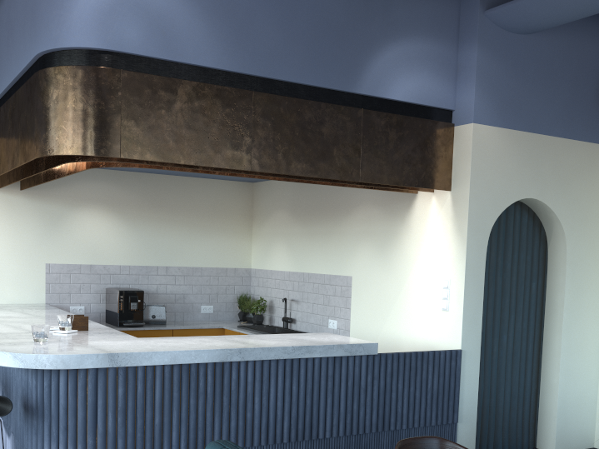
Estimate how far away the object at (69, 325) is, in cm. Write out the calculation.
Edges: (50, 327), (88, 327)
Actual size: about 25.9 cm
Size in pixels = 88 - 50 = 38 px
Focal length: about 740 px
Depth = focal length * actual size / size in pixels = 740 * 25.9 / 38 = 504.4 cm
